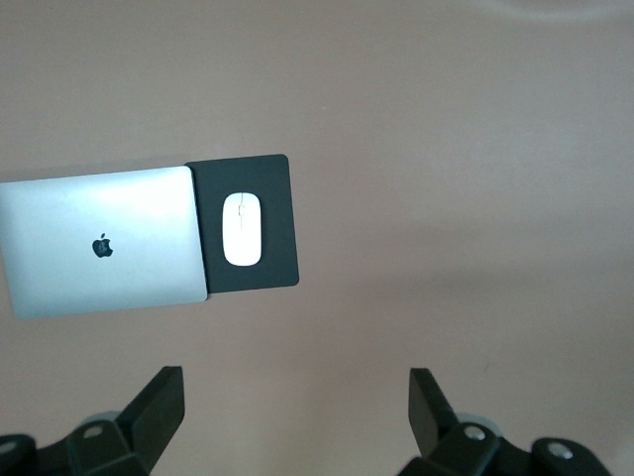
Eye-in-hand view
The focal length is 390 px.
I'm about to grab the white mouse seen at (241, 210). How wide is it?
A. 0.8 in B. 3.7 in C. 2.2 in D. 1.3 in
C
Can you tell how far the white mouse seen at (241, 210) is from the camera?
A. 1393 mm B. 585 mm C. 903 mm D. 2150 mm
B
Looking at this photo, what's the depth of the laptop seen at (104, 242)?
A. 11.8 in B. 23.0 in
B
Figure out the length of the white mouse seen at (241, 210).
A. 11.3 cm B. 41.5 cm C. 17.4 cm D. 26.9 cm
A
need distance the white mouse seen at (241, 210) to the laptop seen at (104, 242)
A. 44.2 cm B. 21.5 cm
B
